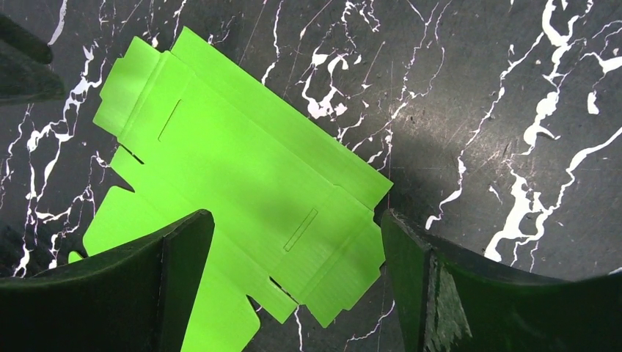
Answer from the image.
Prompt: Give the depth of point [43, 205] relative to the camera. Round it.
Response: 27 cm

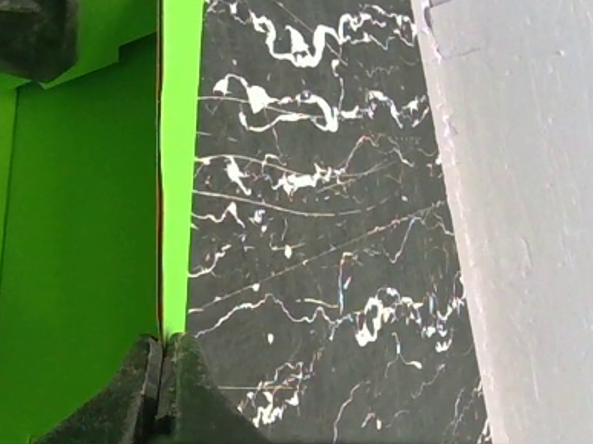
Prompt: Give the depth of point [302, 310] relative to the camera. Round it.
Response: 35 cm

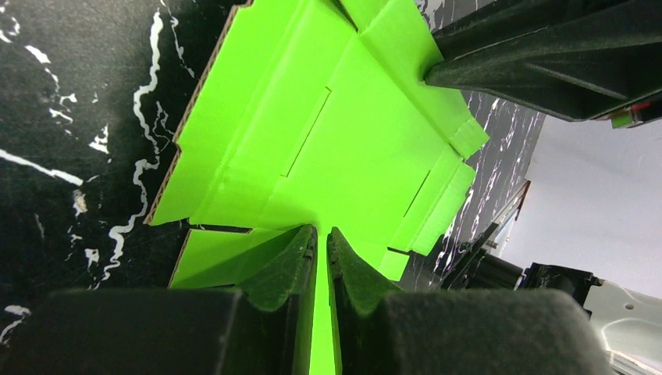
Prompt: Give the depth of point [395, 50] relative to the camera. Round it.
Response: 13 cm

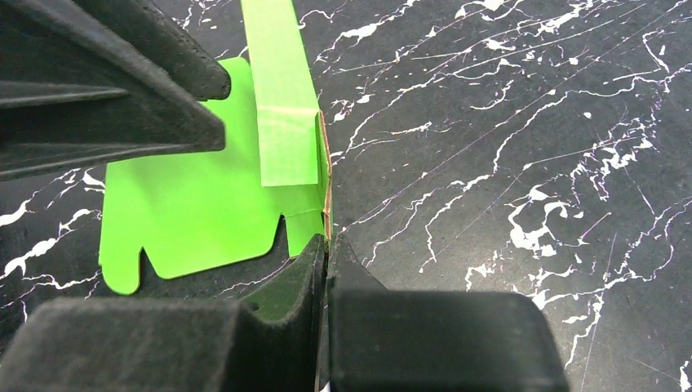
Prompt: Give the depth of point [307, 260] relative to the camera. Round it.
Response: 11 cm

